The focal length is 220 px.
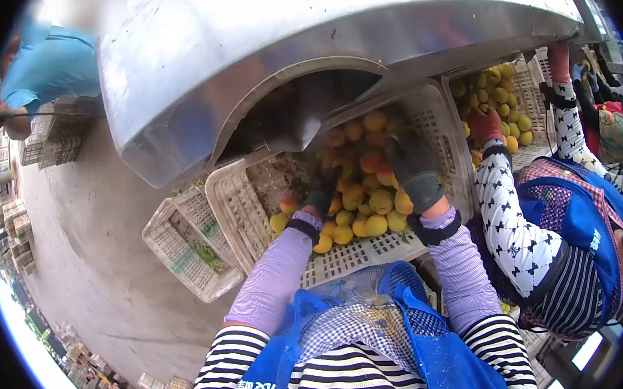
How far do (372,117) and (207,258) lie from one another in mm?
1235

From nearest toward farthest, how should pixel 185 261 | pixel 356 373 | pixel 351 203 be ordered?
pixel 356 373, pixel 351 203, pixel 185 261

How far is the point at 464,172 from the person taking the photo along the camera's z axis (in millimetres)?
408

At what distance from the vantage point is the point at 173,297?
5.068 ft

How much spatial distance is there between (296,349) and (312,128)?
0.959ft

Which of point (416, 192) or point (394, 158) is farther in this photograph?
point (394, 158)

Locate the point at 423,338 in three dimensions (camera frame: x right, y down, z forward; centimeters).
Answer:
(13.2, 17.5, 19.9)

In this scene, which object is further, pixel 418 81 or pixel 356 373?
pixel 418 81

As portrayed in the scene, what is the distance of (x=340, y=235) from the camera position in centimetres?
63.4

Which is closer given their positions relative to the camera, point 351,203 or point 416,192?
point 416,192

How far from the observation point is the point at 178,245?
115.4 centimetres

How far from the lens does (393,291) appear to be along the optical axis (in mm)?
347

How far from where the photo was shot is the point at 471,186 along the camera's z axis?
0.418 meters

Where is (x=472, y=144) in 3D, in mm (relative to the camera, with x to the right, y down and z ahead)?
(408, -123, 442)

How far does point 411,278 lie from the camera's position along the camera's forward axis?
400 mm

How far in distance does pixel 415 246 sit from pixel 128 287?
9.237 ft

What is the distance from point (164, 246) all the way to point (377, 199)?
3.823 ft

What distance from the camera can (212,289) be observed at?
1.140 meters

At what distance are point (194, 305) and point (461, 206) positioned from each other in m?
1.890

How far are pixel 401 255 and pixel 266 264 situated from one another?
29.6cm

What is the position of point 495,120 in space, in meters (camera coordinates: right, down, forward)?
(0.422, -0.166, 0.354)

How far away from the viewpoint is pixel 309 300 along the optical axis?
0.351 meters

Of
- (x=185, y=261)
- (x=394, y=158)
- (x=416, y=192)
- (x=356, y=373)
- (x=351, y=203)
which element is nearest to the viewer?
(x=356, y=373)
